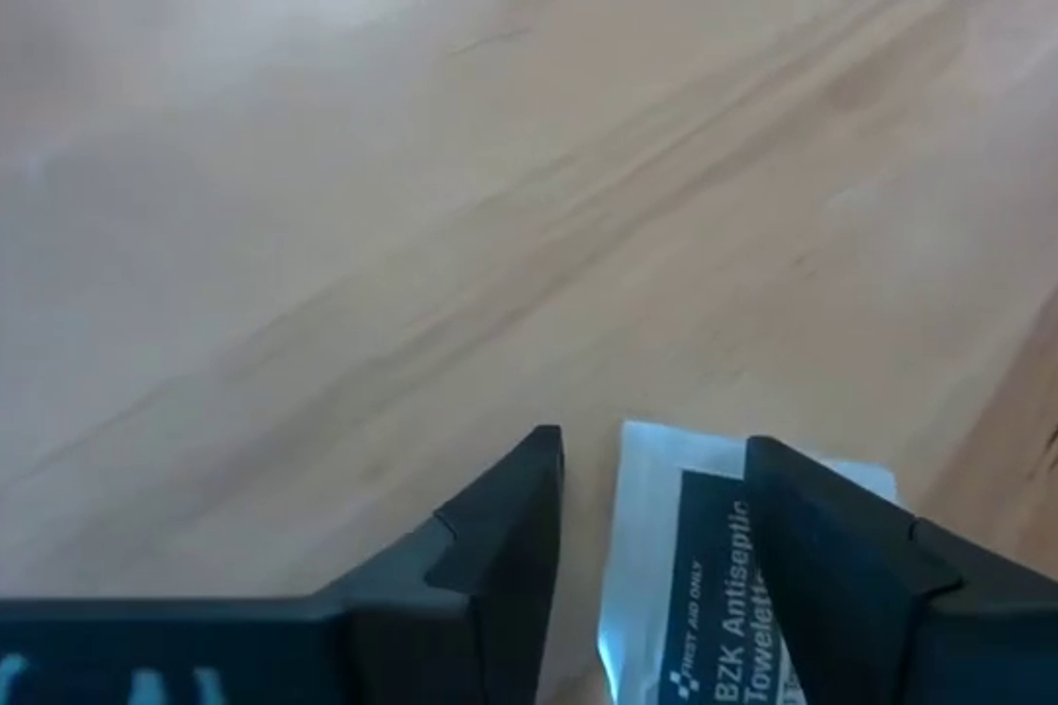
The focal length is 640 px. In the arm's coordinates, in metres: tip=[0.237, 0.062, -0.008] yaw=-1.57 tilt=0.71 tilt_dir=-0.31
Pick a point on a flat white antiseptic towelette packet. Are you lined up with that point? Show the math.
Flat white antiseptic towelette packet: at (729, 568)
Spot straight below the gripper: (665, 468)
Error right in the image ≈ 0.007 m
Error up in the image ≈ -0.016 m
Image right, in the arm's axes = (cos(yaw), sin(yaw)) = (cos(-1.57), sin(-1.57)) = (0.001, -1.000)
Image up, in the arm's axes = (-sin(yaw), cos(yaw)) = (1.000, 0.001)
Move = error right × image right + error up × image up = 0.007 × (0.001, -1.000) + (-0.016) × (1.000, 0.001) = (-0.016, -0.007) m
Goal = tip + move = (0.237, 0.062) + (-0.016, -0.007) = (0.221, 0.055) m
Distance to move = √((-0.016)² + (-0.007)²) = 0.017 m
Lined up (within 0.02 m)? 0.017 < 0.02, so yes
